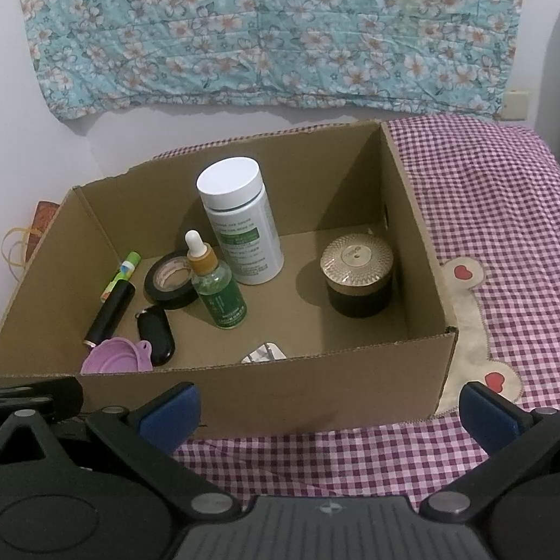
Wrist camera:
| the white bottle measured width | 5 centimetres |
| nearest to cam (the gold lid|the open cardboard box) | The open cardboard box |
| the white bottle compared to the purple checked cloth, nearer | The white bottle |
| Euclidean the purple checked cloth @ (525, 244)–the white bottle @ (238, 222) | 25 centimetres |
